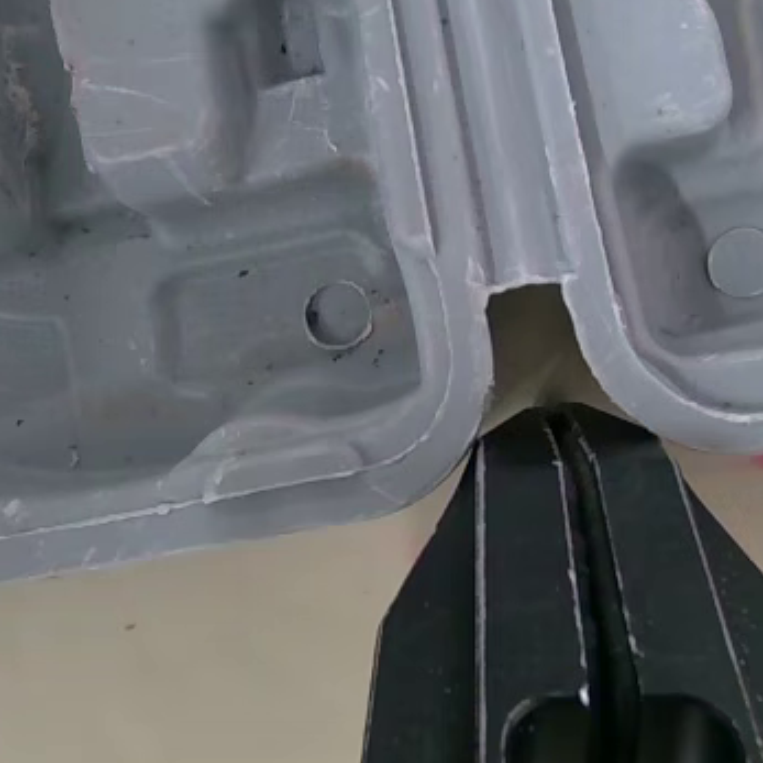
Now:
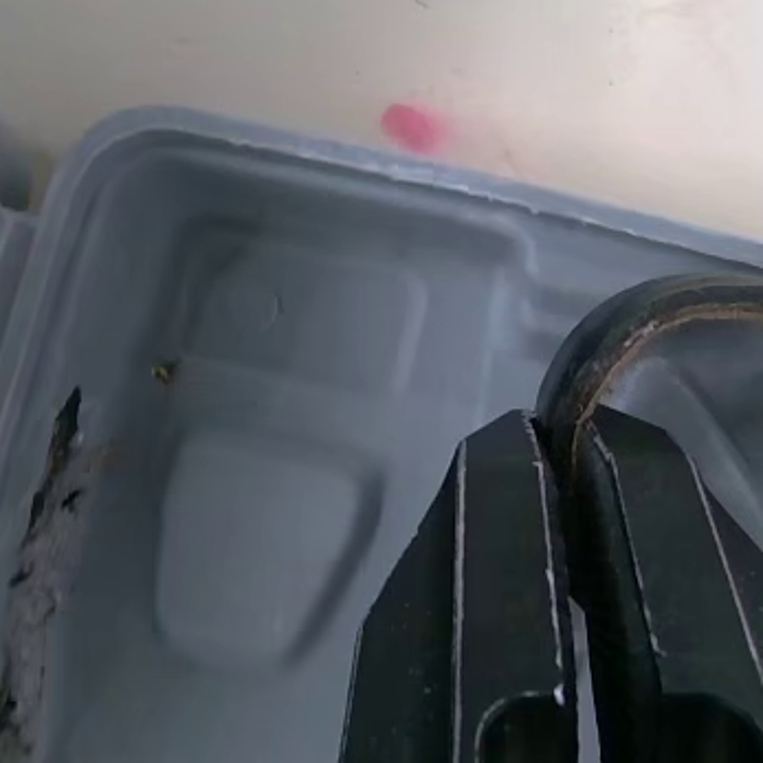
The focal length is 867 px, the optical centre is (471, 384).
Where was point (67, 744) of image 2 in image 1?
out of view
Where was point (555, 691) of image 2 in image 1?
on the gripper
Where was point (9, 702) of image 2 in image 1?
out of view
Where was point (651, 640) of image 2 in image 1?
on the gripper
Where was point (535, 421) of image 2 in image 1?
on the gripper
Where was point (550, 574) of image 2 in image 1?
on the gripper
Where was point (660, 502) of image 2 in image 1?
on the gripper
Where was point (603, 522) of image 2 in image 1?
on the gripper
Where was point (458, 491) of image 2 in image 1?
on the gripper
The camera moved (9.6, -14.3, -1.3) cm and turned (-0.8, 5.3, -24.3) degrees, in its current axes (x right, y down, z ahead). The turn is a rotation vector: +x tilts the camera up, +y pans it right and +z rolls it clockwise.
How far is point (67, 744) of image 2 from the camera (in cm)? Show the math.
Same point in image 1: out of view, so can't triangulate
Depth by eye: about 11.3 cm
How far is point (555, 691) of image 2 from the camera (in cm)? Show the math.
Same point in image 1: it moves with the camera, so can't triangulate
Depth by eye: about 5.8 cm
